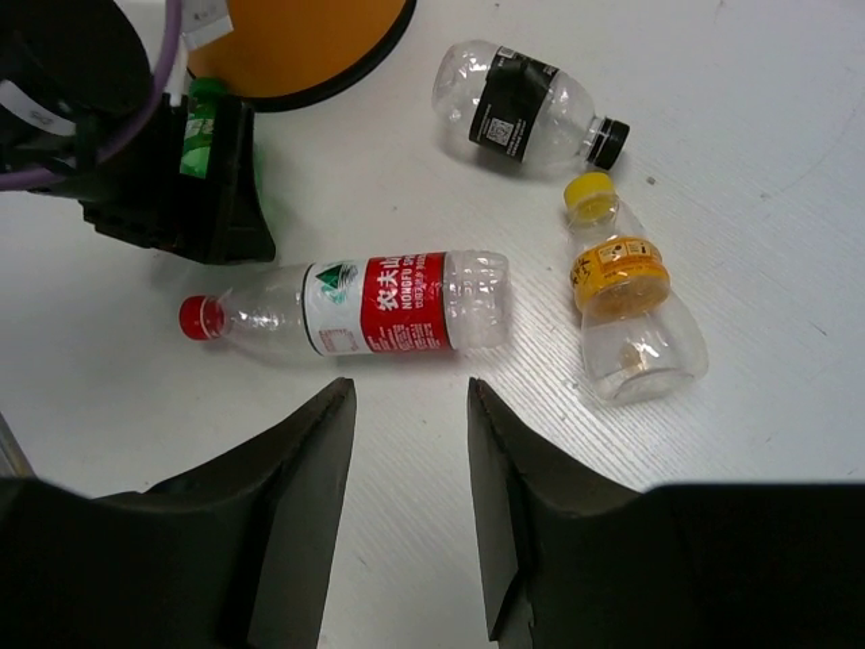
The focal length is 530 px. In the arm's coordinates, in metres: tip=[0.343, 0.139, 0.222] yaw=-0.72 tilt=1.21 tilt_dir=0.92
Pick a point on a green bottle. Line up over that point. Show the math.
Green bottle: pixel (203, 129)
Going straight down, the gripper lands at: (482, 456)
Gap right in the picture ≈ -0.159 m
Gap up in the picture ≈ 0.192 m
Picture right, in the arm's axes = (cos(yaw), sin(yaw)) = (cos(-0.72), sin(-0.72)) = (0.752, -0.659)
Picture up, in the arm's axes = (-sin(yaw), cos(yaw)) = (0.659, 0.752)
Move = gap right * picture right + gap up * picture up = -0.159 * (0.752, -0.659) + 0.192 * (0.659, 0.752) = (0.007, 0.249) m
Goal = tip + move = (0.343, 0.139) + (0.007, 0.249) = (0.350, 0.388) m
Length of the move = sqrt(0.007^2 + 0.249^2) = 0.249 m
Lined up before moving (within 0.02 m)? 0.249 >= 0.02, so no
